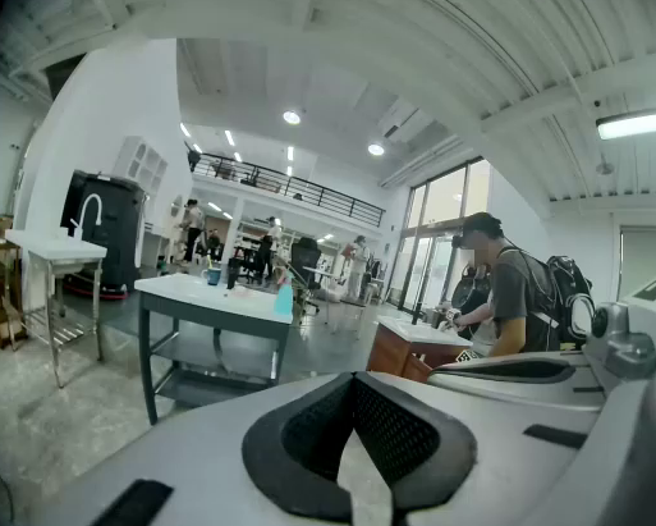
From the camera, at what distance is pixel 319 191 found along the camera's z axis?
6685mm

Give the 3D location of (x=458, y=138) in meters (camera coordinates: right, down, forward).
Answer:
(3.035, -3.095, 3.646)

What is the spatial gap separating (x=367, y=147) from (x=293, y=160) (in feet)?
8.66

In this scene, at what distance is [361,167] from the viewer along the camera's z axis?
21.853 ft

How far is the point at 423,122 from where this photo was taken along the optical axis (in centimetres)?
406.5

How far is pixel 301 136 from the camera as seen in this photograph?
5.91 meters

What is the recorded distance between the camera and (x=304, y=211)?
645.3cm

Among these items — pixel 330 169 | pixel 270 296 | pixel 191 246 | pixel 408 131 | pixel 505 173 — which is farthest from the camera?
pixel 330 169

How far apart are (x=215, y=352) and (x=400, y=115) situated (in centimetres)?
594.4

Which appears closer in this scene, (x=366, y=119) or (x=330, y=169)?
(x=366, y=119)

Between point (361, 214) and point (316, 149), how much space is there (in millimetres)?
2789

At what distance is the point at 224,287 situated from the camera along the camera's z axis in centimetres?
103.9

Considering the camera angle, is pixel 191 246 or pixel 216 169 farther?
pixel 216 169

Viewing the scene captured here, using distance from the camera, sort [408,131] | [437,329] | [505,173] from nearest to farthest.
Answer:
[437,329] < [505,173] < [408,131]

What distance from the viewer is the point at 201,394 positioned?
2.261ft

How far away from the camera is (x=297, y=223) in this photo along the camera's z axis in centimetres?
687.9

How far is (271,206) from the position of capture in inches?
244.25

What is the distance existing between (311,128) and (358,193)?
280.1 centimetres

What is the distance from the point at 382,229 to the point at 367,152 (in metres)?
2.79

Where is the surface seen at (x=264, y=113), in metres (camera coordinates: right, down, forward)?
(-2.139, -4.795, 5.365)

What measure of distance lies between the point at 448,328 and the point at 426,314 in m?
2.26

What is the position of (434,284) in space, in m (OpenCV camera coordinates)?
(2.670, 0.527, 4.402)
